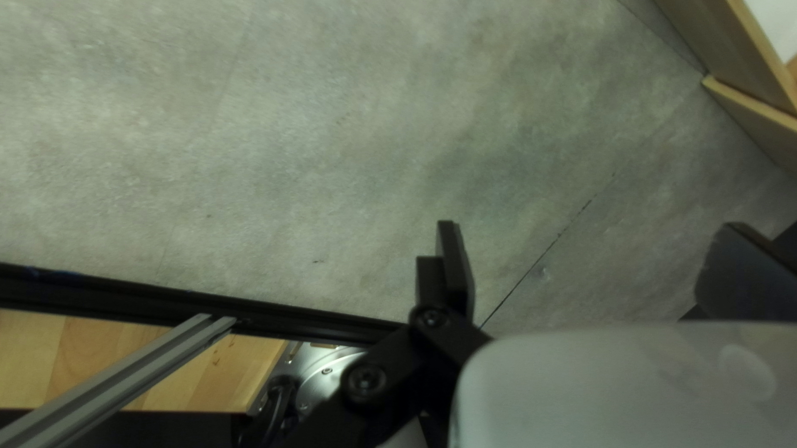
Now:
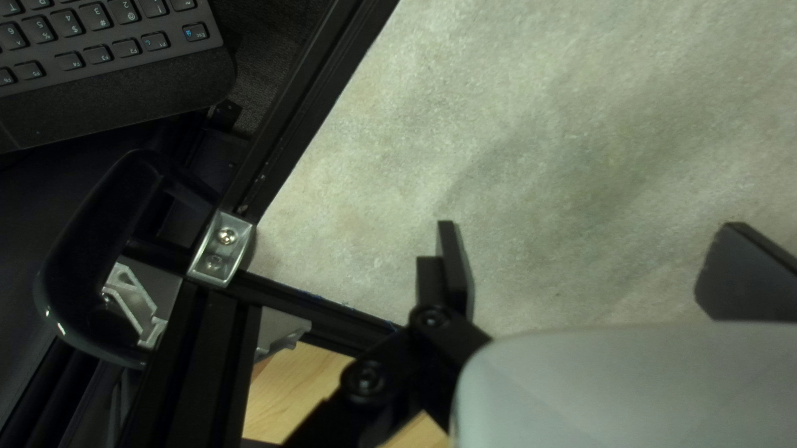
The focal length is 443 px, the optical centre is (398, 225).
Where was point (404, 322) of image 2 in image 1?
[50, 265]
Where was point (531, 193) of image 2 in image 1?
[86, 112]
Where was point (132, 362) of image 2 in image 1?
out of view
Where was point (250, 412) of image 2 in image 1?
out of view
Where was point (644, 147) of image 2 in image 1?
[181, 49]
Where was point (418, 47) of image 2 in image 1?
out of view
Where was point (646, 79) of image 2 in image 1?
out of view
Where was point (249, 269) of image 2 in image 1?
out of view
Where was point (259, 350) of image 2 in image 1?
out of view
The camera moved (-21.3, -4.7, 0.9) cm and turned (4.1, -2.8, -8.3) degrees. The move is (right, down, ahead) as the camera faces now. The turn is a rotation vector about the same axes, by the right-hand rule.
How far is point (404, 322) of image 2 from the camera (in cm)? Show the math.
Same point in image 1: (50, 265)
Lens distortion: small
Corrected for the turn = (50, 265) rotated by (-4.1, 2.8, 8.3) degrees = (78, 247)
Parallax in x = 78 - 404 = -326 px
Pixels from centre = 78 - 398 = -320 px
Depth = (focal length * move right - pixels from centre * move ahead) / parallax = (443 * (-21.3) - (-320) * 0.9) / (-326) = (-9435.9 - (-288)) / (-326) = -9147.9 / (-326) = 28.1 cm
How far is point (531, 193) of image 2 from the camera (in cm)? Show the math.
Same point in image 1: (86, 112)
Lens distortion: small
Corrected for the turn = (86, 112) rotated by (-4.1, 2.8, 8.3) degrees = (139, 108)
Parallax in x = 139 - 531 = -392 px
Pixels from centre = 139 - 398 = -259 px
Depth = (focal length * move right - pixels from centre * move ahead) / parallax = (443 * (-21.3) - (-259) * 0.9) / (-392) = (-9435.9 - (-233.1)) / (-392) = -9202.8 / (-392) = 23.5 cm
